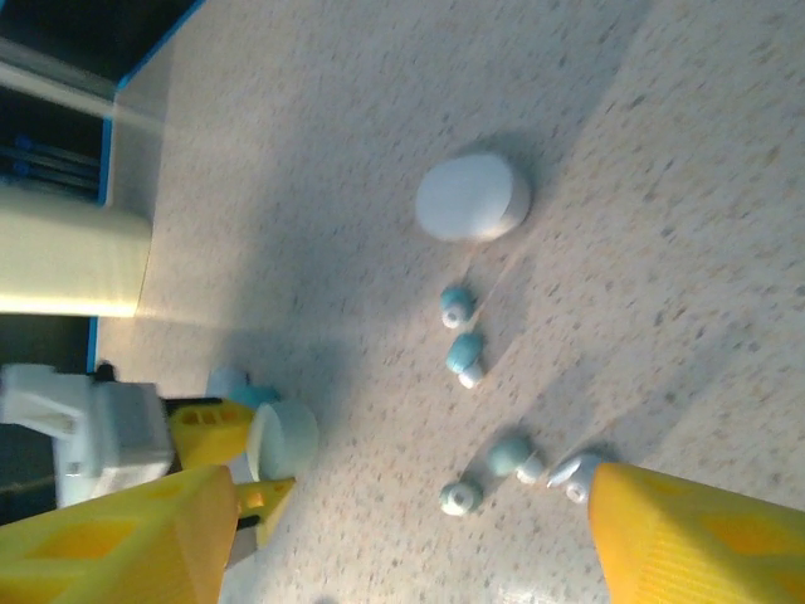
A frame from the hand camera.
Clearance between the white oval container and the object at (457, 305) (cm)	2.3 centimetres
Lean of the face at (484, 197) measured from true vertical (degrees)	85 degrees
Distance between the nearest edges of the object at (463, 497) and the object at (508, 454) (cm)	1.2 centimetres
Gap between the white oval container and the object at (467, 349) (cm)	4.7 centimetres
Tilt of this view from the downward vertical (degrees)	42 degrees
